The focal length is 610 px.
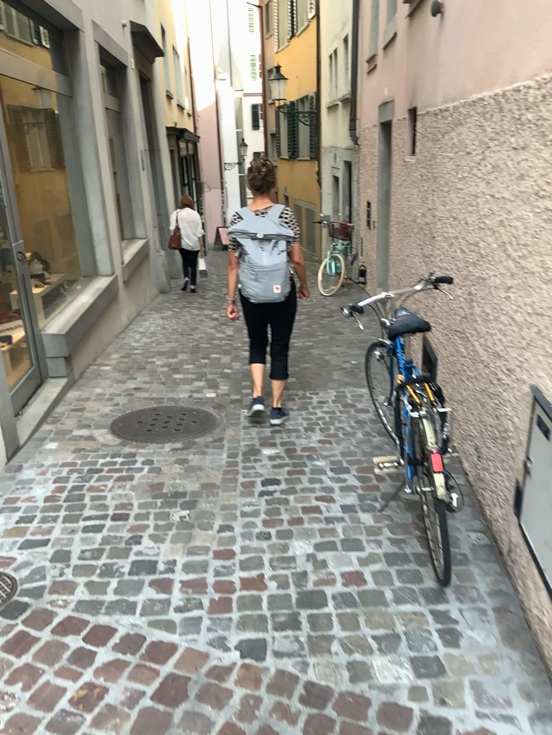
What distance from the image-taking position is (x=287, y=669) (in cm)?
185

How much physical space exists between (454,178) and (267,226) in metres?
1.03

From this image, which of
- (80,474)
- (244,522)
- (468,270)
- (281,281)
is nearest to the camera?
(244,522)

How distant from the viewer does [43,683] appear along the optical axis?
5.92 ft

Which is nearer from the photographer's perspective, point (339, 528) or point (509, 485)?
point (509, 485)

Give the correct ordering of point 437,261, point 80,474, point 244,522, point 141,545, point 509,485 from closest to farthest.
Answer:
1. point 509,485
2. point 141,545
3. point 244,522
4. point 80,474
5. point 437,261

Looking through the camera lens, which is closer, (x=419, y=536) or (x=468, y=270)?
(x=419, y=536)

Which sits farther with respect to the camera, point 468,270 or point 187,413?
point 187,413

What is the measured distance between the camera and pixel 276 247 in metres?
3.52

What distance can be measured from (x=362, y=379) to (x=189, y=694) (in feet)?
10.1

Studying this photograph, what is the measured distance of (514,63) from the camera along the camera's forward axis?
213cm

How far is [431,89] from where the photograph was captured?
3.81 meters

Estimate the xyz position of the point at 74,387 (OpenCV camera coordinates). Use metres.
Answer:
(-1.48, 0.21, 4.54)

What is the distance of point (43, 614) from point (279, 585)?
32.0 inches

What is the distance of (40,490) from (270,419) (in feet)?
4.81

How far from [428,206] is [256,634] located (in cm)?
297

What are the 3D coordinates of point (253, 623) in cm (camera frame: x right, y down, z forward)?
(-7, 88, 204)

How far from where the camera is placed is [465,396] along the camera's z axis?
2922 millimetres

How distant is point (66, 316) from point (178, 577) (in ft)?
10.6

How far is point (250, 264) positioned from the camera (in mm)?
3490

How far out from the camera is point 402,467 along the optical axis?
94.6 inches

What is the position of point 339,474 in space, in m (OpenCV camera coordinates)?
(0.33, 0.58, 3.13)

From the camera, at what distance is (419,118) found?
4.16 m
